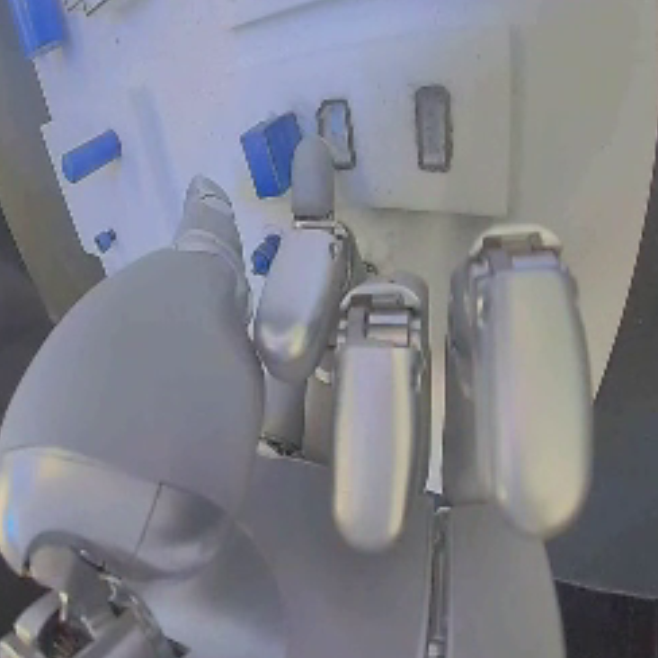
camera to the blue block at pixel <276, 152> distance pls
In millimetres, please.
127 millimeters.
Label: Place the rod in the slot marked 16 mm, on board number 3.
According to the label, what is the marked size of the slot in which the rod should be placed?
The rod should be placed in the slot marked 16 mm.
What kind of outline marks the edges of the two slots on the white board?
A dark outline
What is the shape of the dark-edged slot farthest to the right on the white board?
The slot is an elongated rectangle with rounded corners.
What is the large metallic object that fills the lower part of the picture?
A robotic hand
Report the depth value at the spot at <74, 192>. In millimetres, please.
242 millimeters.
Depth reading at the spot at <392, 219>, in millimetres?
150 millimeters.
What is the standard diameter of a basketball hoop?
A standard basketball hoop has an inside diameter of 18 inches, or about 46 centimetres.
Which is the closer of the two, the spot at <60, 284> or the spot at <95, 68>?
The spot at <95, 68>.
